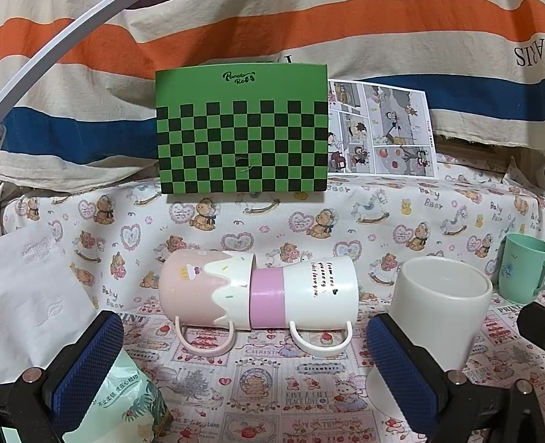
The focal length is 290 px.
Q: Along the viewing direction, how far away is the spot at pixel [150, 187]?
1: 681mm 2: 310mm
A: 2
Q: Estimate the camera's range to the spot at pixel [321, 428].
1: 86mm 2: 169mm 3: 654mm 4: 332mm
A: 2
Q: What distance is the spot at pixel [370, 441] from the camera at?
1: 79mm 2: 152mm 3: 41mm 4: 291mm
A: 2
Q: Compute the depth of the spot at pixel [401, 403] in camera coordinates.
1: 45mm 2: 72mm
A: 2
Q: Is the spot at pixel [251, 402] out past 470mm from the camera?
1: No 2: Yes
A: 1
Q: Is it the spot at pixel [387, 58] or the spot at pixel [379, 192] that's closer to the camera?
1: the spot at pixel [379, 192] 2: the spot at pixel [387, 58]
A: 1
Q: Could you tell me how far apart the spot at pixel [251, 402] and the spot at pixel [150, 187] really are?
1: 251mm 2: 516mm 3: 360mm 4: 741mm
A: 1
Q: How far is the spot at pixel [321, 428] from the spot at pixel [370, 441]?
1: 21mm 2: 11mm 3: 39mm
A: 3
